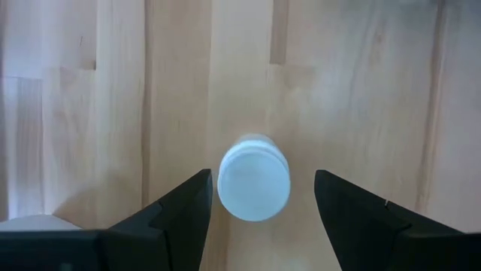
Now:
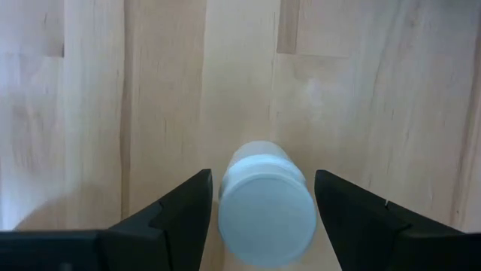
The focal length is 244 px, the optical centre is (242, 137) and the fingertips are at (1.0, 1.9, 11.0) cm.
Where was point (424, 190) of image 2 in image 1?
[394, 177]
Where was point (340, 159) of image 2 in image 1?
[323, 151]
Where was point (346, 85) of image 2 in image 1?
[326, 90]
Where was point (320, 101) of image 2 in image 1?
[306, 103]
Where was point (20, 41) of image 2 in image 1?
[60, 57]
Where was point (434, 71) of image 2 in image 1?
[399, 79]
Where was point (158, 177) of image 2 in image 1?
[172, 168]
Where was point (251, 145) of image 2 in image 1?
[247, 137]
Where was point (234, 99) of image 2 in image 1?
[235, 102]
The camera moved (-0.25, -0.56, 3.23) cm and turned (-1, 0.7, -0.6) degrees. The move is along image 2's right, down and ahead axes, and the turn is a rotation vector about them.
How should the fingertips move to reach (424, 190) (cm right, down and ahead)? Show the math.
Match in image 1: (394, 177)
Lens distortion: small
Without the rotation = (394, 177) rotated by (1, -0.7, 0.6) degrees = (389, 174)
Disparity in x = 389 - 424 = -35 px
Pixels from centre = 389 - 242 = 147 px
Depth = (focal length * move right - pixels from centre * move ahead) / disparity = (244 * (-0.25) - 147 * 3.23) / (-35) = (-61 - 474.81) / (-35) = -535.81 / (-35) = 15.3 cm
Right of the camera ≈ 11.6 cm
Down from the camera ≈ 3.4 cm
Offset = (right, down, depth) - fingertips = (11.6, 3.4, 15.3) - (1.0, 1.9, 11.0) = (10.6, 1.5, 4.3) cm
If I closed now, would that point be between the fingertips? no
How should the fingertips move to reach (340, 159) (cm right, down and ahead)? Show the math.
Match in image 1: (323, 151)
Lens distortion: small
Without the rotation = (323, 151) rotated by (1, -0.7, 0.6) degrees = (320, 148)
Disparity in x = 320 - 340 = -20 px
Pixels from centre = 320 - 242 = 78 px
Depth = (focal length * move right - pixels from centre * move ahead) / disparity = (244 * (-0.25) - 78 * 3.23) / (-20) = (-61 - 251.94) / (-20) = -312.94 / (-20) = 15.6 cm
Right of the camera = (x - centre x) * depth / focal length = (340 - 242) * 15.6 / 244 = 6.3 cm
Down from the camera = (y - centre y) * depth / focal length = (159 - 137) * 15.6 / 244 = 1.4 cm
Offset = (right, down, depth) - fingertips = (6.3, 1.4, 15.6) - (1.0, 1.9, 11.0) = (5.3, -0.5, 4.6) cm
If I closed now, would that point be between the fingertips? no
